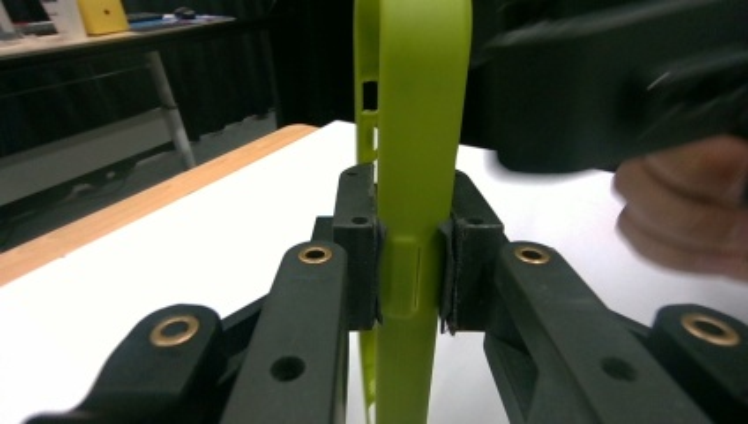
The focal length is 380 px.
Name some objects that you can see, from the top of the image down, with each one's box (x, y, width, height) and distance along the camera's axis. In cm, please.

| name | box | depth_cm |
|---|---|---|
| black plastic part | [332, 164, 49, 166] | 8.6 |
| black plastic part | [439, 171, 69, 163] | 8.5 |
| black plastic part | [221, 240, 127, 184] | 5.7 |
| black plastic part | [485, 242, 224, 182] | 5.8 |
| black plastic part | [647, 304, 101, 120] | 6.1 |
| black plastic part | [28, 306, 196, 118] | 5.4 |

